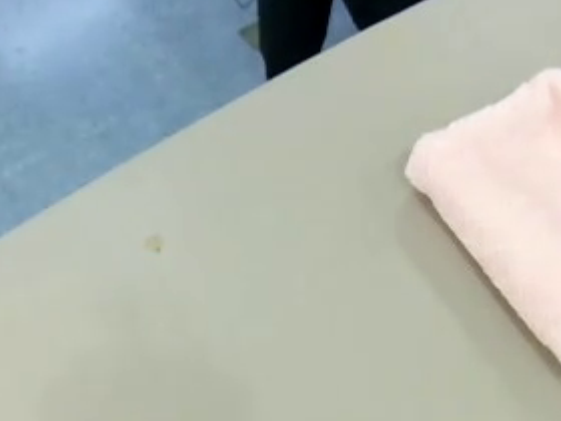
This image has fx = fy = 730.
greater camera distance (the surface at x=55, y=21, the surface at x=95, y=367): The surface at x=55, y=21
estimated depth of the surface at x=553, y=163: 64.4 centimetres
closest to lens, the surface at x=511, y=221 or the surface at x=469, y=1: The surface at x=511, y=221
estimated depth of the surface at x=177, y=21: 203.3 centimetres
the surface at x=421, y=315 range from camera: 63.6 centimetres
